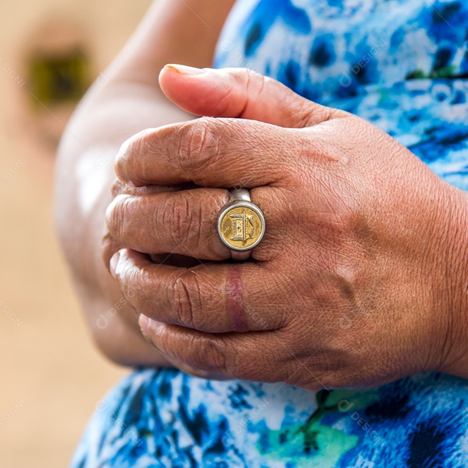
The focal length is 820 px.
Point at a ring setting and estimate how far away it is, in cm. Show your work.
Pixel: (241, 223)
Edges: (239, 189), (242, 259)
Size in pixels = √((242 − 239)² + (259 − 189)²) = 70 px
True size ≈ 2.3 cm
Distance = focal length × true size / size in pixels = 820 × 2.3 / 70 = 26.9 cm
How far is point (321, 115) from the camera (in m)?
0.30
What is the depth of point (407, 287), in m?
0.28
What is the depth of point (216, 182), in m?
0.27
